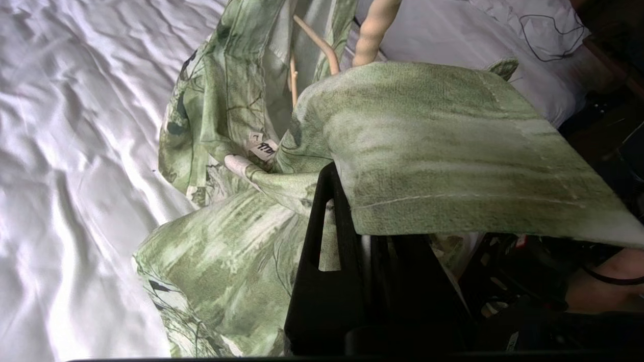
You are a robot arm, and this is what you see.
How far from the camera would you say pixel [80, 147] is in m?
About 0.41 m
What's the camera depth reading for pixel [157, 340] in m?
About 0.33 m
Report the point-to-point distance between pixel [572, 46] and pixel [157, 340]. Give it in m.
About 1.54 m
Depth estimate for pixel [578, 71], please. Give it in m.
About 1.21 m
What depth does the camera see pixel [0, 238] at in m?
About 0.34 m
